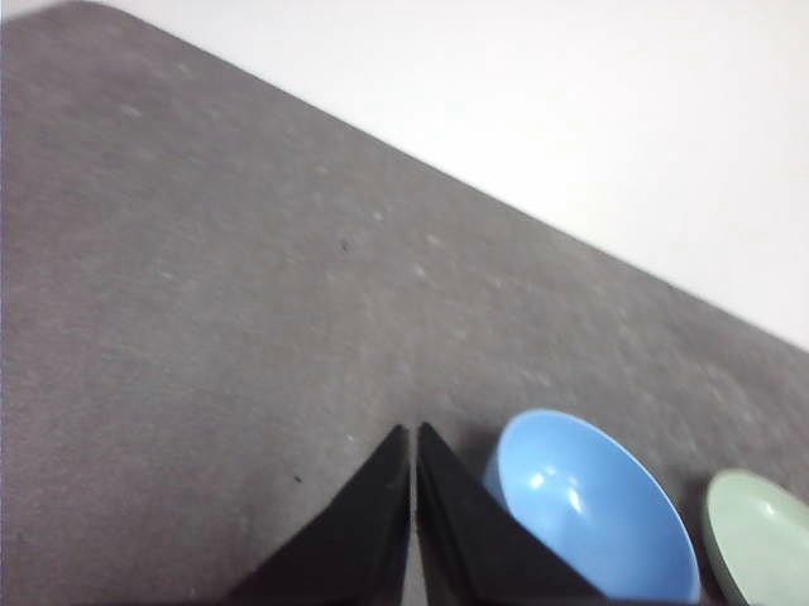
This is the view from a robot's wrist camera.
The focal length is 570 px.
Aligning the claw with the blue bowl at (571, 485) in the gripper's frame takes 10.4 cm to the right and 17.7 cm down.
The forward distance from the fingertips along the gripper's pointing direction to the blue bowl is 21.2 cm.
